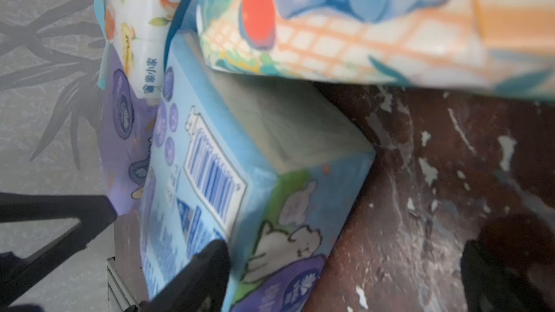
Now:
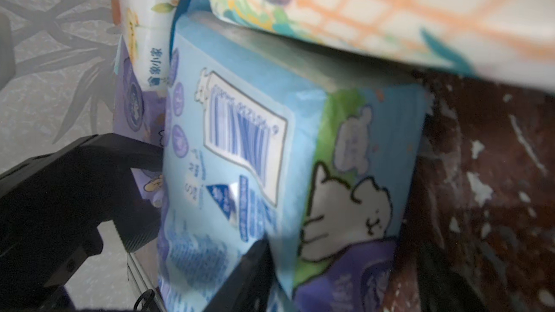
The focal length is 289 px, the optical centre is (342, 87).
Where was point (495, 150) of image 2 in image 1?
[438, 138]
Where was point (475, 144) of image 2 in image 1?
[424, 134]
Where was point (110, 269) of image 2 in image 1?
[89, 290]
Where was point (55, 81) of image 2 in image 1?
[35, 96]
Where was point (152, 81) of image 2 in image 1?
[146, 89]
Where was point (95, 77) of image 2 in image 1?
[76, 92]
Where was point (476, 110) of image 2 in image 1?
[424, 106]
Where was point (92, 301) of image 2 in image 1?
out of view
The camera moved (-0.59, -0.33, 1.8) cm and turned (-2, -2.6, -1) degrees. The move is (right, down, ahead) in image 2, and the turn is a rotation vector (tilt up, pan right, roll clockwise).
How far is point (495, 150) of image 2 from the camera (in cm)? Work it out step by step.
Match in image 1: (438, 138)
Lens distortion: small
Without the rotation = (438, 138) rotated by (2, 2.6, 1) degrees = (451, 130)
Shift in x = 451 − 495 = -44 px
Pixels from centre = 451 − 342 = 109 px
Depth = (focal length × move right − pixels from centre × move ahead) / shift = (289 × (-0.59) − 109 × 1.8) / (-44) = (-170.51 − 196.2) / (-44) = -366.71 / (-44) = 8.3 cm
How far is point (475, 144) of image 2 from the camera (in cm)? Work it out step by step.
Match in image 1: (424, 134)
Lens distortion: small
Without the rotation = (424, 134) rotated by (2, 2.6, 1) degrees = (437, 126)
Shift in x = 437 − 475 = -38 px
Pixels from centre = 437 − 342 = 95 px
Depth = (focal length × move right − pixels from centre × move ahead) / shift = (289 × (-0.59) − 95 × 1.8) / (-38) = (-170.51 − 171) / (-38) = -341.51 / (-38) = 9.0 cm
